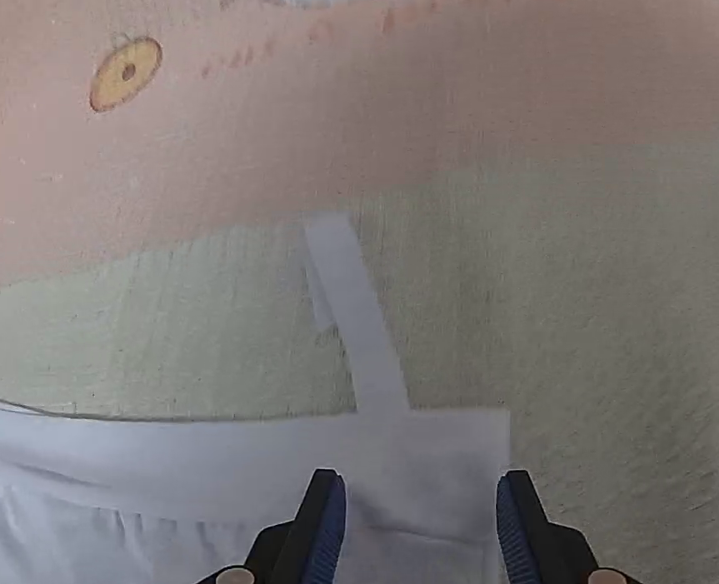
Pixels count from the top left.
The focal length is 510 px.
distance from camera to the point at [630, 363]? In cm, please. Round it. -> roughly 13 centimeters
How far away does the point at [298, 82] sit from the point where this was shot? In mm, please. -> roughly 231 millimeters
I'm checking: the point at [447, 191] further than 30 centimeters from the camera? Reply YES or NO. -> NO
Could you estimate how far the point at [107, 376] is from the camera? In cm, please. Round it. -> roughly 18 centimeters
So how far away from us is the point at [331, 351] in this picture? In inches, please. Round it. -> roughly 6 inches
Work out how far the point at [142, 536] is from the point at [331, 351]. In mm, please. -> roughly 89 millimeters
